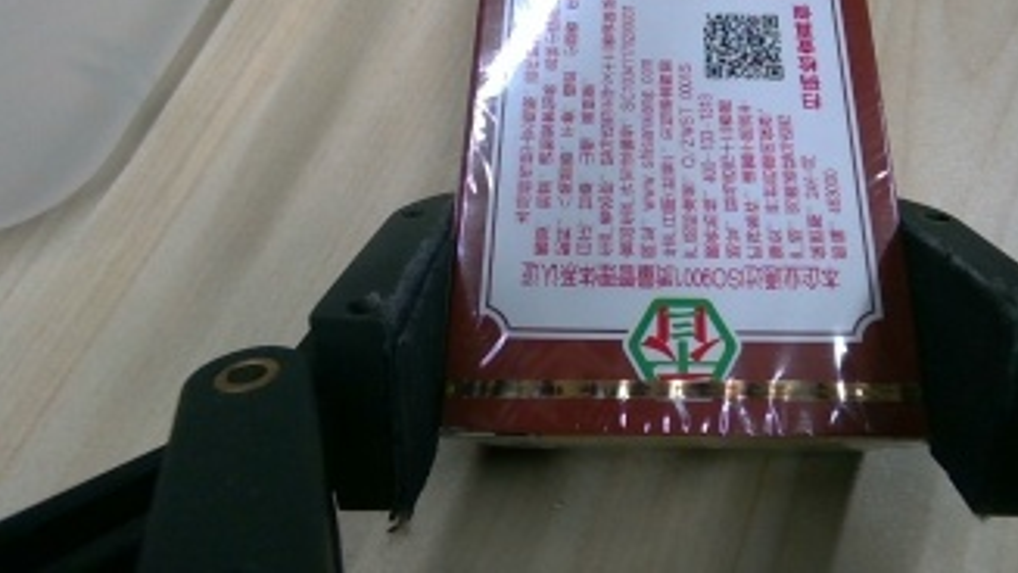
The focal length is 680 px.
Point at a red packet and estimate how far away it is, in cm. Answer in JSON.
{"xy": [683, 300], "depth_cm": 7.6}
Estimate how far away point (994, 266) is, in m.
0.070
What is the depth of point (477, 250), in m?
0.078
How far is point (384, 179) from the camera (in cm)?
11.8
